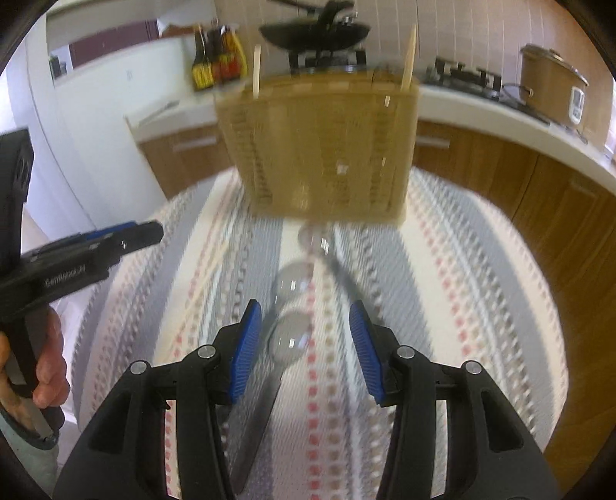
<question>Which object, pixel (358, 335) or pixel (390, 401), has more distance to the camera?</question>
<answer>As for pixel (358, 335) and pixel (390, 401), the farther away is pixel (358, 335).</answer>
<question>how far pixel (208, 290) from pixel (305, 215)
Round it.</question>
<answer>Pixel (208, 290) and pixel (305, 215) are 13 centimeters apart.</answer>
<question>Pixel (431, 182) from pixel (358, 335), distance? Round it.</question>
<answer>The real-world distance between pixel (431, 182) and pixel (358, 335) is approximately 26 centimeters.</answer>
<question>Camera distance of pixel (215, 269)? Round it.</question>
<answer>Measured from the camera, pixel (215, 269) is 24 centimeters away.</answer>
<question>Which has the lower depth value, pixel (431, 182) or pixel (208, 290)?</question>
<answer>Between pixel (431, 182) and pixel (208, 290), the one more in the foreground is pixel (208, 290).</answer>
